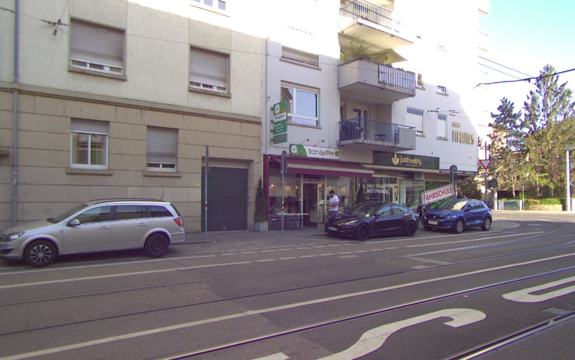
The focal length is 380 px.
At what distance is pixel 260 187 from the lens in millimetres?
16502

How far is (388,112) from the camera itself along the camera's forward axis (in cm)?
2178

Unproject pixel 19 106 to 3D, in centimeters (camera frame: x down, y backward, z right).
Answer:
(-221, -1164, -839)

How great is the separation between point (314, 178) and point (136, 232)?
14.3 meters

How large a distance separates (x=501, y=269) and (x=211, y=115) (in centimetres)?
1144

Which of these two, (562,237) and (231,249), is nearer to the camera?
(231,249)

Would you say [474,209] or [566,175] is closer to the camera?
[474,209]

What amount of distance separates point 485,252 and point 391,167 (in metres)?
12.1

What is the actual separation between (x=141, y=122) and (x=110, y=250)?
512 cm

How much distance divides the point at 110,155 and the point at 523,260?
1268 cm

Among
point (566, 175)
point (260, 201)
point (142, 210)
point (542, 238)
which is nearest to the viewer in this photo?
point (142, 210)

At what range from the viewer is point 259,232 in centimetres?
1494

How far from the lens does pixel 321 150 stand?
61.1ft

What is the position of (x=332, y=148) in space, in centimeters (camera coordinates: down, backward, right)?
(-153, -1906, 224)

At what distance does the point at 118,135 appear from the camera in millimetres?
13292

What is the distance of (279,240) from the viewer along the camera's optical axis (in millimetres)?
13238

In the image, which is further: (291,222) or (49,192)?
(291,222)

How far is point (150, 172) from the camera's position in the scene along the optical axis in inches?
544

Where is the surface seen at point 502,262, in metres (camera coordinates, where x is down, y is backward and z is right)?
(1.77, -8.48, 4.76)

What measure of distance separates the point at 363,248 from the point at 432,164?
48.4 feet

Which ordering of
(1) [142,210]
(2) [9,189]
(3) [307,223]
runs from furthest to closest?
(3) [307,223] → (2) [9,189] → (1) [142,210]

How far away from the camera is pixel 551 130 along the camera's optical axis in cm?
6360

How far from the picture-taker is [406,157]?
22.5 m
